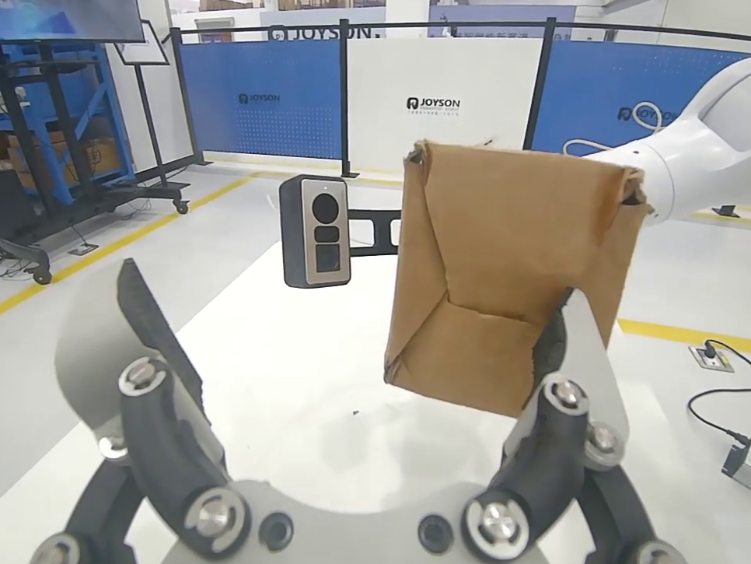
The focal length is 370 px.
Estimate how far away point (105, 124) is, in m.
2.622
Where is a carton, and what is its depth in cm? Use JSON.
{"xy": [512, 273], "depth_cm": 12.3}
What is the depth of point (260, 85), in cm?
304.3
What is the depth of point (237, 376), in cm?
43.0
